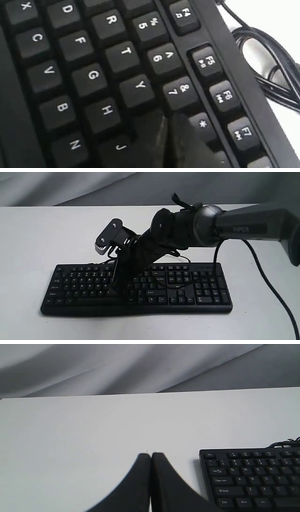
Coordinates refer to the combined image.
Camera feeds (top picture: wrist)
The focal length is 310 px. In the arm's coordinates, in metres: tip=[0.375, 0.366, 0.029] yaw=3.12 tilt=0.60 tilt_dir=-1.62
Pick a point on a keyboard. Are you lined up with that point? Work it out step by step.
Keyboard: at (78, 42)
Spot straight below the gripper: (166, 151)
Gap right in the image ≈ -0.044 m
Gap up in the image ≈ 0.052 m
Image right, in the arm's axes = (cos(yaw), sin(yaw)) = (cos(3.12), sin(3.12)) = (-1.000, 0.022)
Image up, in the arm's axes = (-sin(yaw), cos(yaw)) = (-0.022, -1.000)
Move = gap right * image right + gap up * image up = -0.044 * (-1.000, 0.022) + 0.052 * (-0.022, -1.000) = (0.043, -0.053) m
New position = tip + move = (0.375, 0.366) + (0.043, -0.053) = (0.418, 0.313) m
Distance to move = sqrt(0.043^2 + (-0.053)^2) = 0.068 m
Lined up (within 0.02 m)? 0.068 >= 0.02, so no
